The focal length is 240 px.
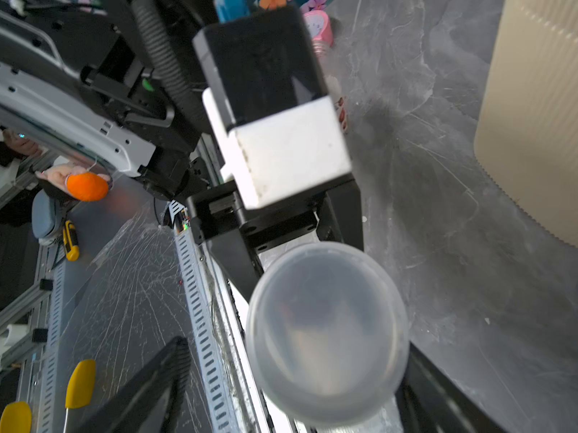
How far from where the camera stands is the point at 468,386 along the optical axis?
26.3cm

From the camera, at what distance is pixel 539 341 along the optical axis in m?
0.256

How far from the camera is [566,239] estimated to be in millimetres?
267

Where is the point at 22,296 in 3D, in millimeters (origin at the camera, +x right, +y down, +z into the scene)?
(-689, 191, 609)

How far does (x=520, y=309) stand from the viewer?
27.0cm

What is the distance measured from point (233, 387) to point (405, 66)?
1.887ft

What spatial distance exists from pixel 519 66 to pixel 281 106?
25.2 centimetres

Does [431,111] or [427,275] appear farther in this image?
[431,111]

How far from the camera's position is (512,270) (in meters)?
0.284

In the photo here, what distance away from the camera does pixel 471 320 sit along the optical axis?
0.282m

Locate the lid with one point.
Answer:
[327,334]

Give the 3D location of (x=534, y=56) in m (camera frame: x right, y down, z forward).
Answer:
(0.185, -0.113, 0.186)

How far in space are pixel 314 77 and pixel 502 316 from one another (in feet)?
1.099

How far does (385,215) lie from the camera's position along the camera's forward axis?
36.1 centimetres

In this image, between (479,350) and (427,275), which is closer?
(479,350)

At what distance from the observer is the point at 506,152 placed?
27.3 cm

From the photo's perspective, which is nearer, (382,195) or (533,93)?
(533,93)

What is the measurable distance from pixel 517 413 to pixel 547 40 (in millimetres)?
303
